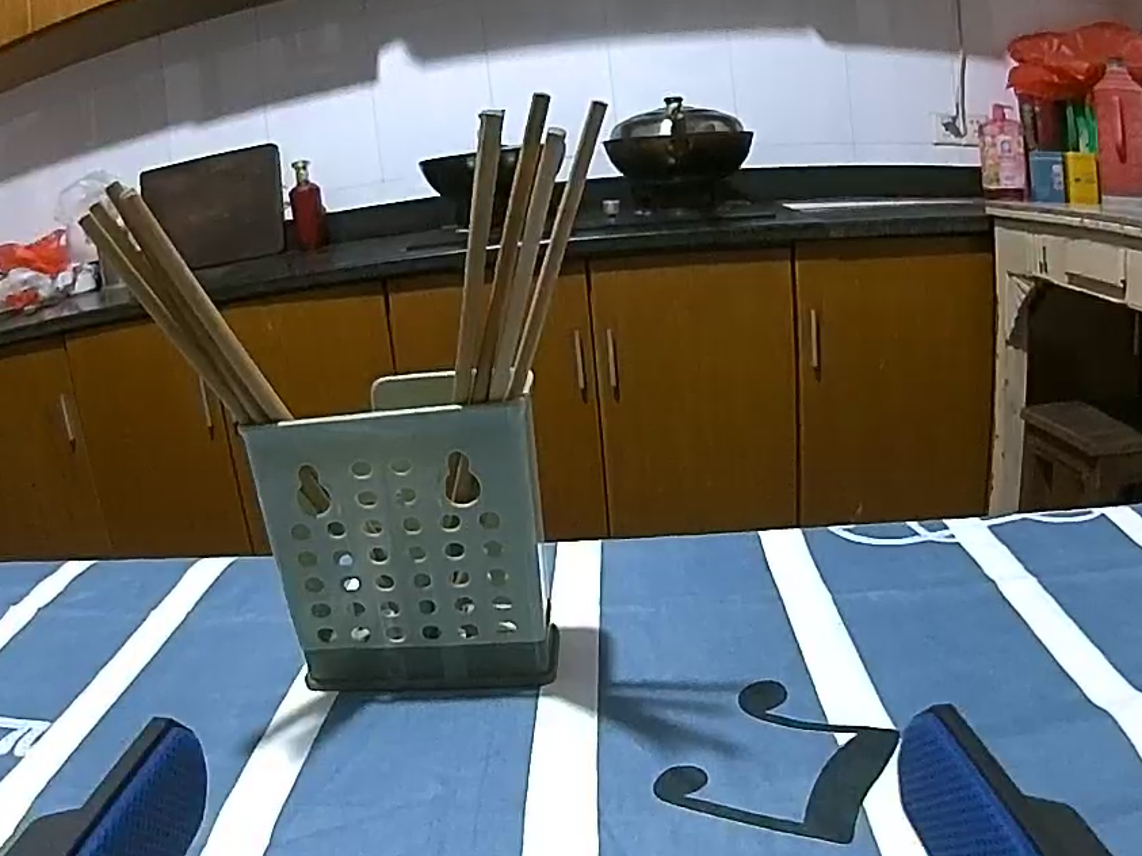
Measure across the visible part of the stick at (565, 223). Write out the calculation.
Actual span ≈ 13.2 cm
Endpoints: (511, 397), (603, 102)
Span in pixels = √((603 − 511)² + (397 − 102)²) = 309 px
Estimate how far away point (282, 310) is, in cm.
156.1
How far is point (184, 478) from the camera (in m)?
1.70
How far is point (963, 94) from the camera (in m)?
1.83
